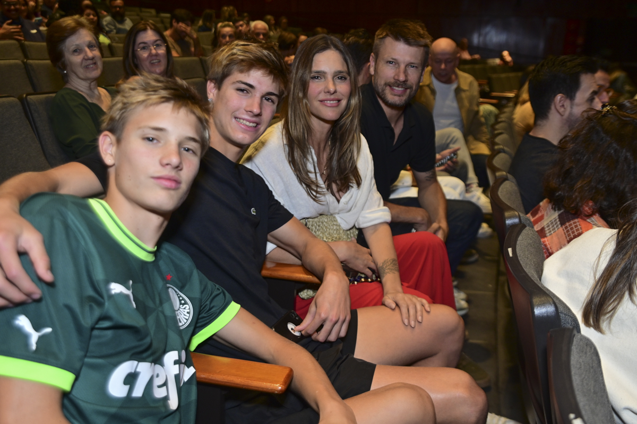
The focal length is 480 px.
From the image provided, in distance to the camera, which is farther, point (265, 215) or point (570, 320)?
point (265, 215)

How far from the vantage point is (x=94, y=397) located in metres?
0.74

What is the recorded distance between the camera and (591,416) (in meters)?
0.64

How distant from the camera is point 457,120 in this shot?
381 centimetres

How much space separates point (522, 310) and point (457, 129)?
104 inches

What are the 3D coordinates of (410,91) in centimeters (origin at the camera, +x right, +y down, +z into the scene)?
(41, -54, 214)

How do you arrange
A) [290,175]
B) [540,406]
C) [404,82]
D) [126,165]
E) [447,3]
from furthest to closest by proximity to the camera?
[447,3], [404,82], [290,175], [540,406], [126,165]

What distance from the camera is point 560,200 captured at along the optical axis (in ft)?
4.82

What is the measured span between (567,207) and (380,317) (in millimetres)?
653

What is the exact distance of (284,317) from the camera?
1.31 metres

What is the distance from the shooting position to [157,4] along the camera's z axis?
37.1ft

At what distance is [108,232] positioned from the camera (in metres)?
0.80

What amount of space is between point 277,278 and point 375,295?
1.19 ft

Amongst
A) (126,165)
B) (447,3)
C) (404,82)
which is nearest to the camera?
(126,165)

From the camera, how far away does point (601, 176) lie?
1372 millimetres

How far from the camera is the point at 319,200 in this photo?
1.74 m

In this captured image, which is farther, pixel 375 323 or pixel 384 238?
pixel 384 238

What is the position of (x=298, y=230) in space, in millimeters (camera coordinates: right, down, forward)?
(-66, 61, 1572)

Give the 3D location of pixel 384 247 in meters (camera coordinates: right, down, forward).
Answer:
(0.24, 0.13, 1.76)

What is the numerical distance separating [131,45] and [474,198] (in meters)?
2.24

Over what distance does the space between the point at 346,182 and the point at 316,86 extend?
1.21 feet

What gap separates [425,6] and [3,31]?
35.1ft
